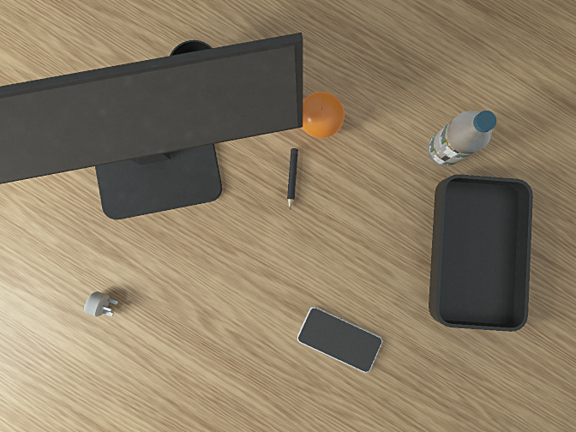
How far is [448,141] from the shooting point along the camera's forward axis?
77.1cm

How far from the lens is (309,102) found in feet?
2.753

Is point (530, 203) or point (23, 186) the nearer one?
point (530, 203)

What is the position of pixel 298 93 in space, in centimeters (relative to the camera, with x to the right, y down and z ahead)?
(1.5, -15.9, 62.7)

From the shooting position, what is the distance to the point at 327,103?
83.3 cm

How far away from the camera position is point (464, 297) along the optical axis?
2.867 feet

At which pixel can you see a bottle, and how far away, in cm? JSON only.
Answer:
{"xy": [461, 137], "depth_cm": 73.5}

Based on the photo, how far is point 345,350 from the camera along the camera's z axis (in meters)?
0.869

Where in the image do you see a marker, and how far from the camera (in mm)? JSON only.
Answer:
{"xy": [292, 177], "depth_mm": 888}

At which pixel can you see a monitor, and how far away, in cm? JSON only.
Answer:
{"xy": [125, 123], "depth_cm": 62.2}

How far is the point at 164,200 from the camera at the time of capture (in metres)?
0.896

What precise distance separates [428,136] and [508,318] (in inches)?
14.62

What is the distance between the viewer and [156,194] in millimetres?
898

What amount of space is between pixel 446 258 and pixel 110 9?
0.787 meters

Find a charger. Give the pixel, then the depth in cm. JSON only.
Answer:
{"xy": [99, 304], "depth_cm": 85.4}

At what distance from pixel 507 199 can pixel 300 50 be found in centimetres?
57.8

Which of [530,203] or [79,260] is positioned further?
[79,260]

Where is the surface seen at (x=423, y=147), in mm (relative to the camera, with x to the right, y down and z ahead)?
(257, -131, 898)

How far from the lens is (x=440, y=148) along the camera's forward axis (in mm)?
822

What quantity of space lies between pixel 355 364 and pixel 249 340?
198 millimetres

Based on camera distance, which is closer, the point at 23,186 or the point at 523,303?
the point at 523,303
